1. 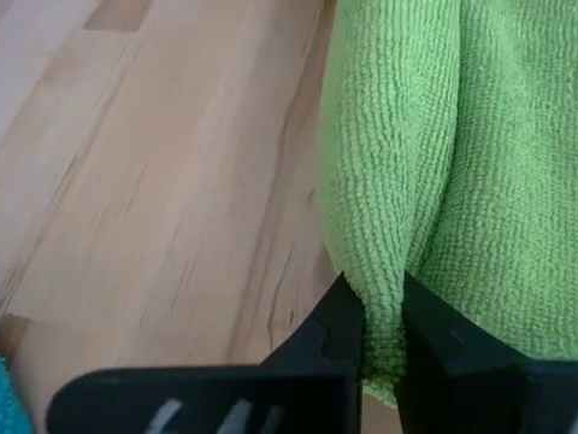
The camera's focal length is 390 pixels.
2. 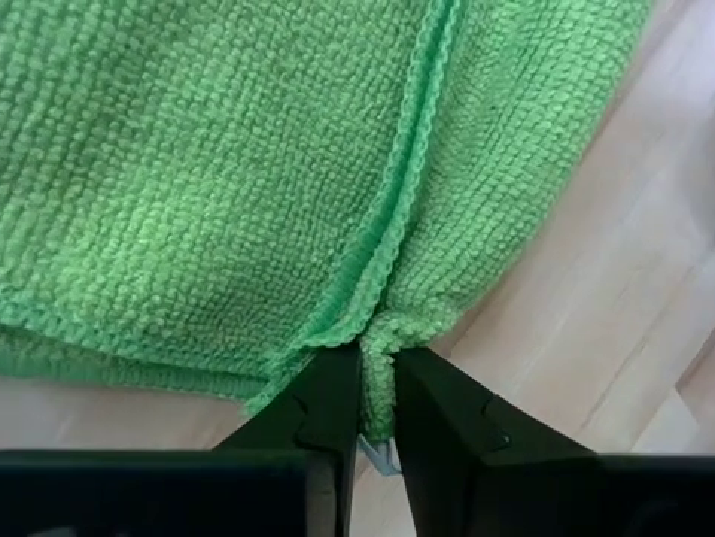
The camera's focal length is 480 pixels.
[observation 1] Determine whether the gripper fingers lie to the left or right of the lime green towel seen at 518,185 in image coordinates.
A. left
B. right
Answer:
A
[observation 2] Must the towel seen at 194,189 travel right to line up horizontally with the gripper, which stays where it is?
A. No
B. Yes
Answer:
B
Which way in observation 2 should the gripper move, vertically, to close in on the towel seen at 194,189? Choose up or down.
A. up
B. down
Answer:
A
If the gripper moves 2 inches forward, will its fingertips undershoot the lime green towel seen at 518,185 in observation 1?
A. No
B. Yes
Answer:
A
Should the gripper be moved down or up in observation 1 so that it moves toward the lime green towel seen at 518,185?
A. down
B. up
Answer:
B
